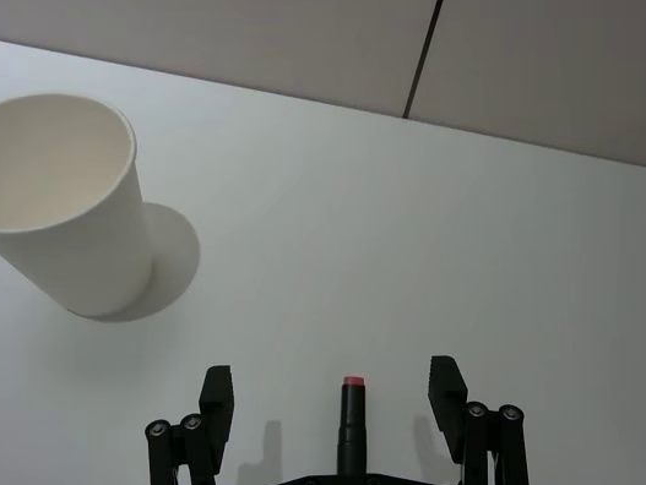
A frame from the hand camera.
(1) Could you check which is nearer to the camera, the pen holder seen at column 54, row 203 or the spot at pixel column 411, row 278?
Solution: It's the pen holder seen at column 54, row 203.
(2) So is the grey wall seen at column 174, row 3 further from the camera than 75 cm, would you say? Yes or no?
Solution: no
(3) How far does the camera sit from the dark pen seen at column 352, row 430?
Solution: It's roughly 27.0 cm from the lens.
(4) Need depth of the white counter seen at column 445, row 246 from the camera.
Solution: It's roughly 35.5 cm from the lens.
